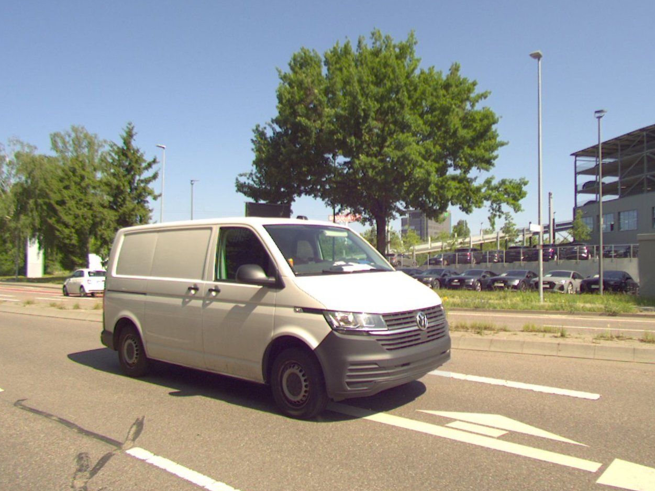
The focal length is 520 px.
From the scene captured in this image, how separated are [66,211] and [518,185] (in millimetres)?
41206

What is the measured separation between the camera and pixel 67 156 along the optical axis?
5779 cm

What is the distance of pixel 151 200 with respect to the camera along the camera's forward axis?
153 feet

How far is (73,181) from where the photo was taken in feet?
170

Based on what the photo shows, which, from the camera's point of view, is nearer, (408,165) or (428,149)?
(408,165)

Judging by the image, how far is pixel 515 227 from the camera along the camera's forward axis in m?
54.6

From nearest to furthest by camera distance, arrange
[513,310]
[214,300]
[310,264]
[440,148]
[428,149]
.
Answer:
[214,300] < [310,264] < [513,310] < [428,149] < [440,148]

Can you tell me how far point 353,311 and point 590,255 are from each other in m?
37.3

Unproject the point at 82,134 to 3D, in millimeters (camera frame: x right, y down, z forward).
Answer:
(-25982, -11561, 58647)

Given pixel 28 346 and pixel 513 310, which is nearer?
pixel 28 346

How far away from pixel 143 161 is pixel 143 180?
2.05 m

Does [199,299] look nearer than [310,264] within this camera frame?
Yes

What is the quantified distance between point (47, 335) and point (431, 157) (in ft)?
65.9

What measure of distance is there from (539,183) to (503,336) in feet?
48.9

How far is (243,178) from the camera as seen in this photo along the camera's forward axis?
2756cm

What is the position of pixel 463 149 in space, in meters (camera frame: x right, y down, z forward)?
(6.33, -4.31, 23.77)

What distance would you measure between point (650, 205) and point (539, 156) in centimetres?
6578

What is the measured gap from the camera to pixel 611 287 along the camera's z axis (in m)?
22.9

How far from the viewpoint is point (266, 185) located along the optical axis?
31.3m

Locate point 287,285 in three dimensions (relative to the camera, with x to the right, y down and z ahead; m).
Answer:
(-0.42, 0.42, 5.65)

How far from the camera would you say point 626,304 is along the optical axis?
62.4ft

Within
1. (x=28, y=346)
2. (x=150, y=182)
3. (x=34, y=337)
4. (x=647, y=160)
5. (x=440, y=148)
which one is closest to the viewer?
(x=28, y=346)

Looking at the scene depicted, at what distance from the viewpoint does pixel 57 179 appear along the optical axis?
5217 cm
